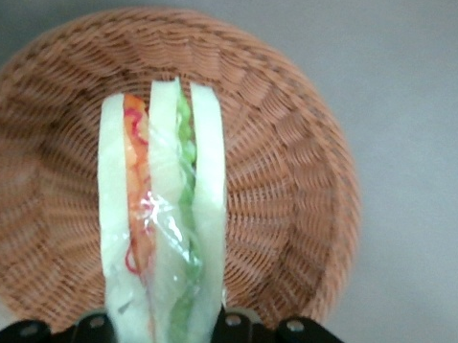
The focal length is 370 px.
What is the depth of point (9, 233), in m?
0.300
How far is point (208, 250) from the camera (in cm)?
11.8
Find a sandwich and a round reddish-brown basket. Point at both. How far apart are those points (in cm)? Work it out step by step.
Sandwich: at (161, 162), depth ≈ 12.3 cm
Round reddish-brown basket: at (29, 196), depth ≈ 30.9 cm
Difference across the image ≈ 14.3 cm
Depth difference = 30.9 - 12.3 = 18.6 cm
Total distance = sqrt(difference across the image^2 + depth difference^2) = sqrt(14.3^2 + 18.6^2) = 23.5 cm
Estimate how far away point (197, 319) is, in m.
0.112
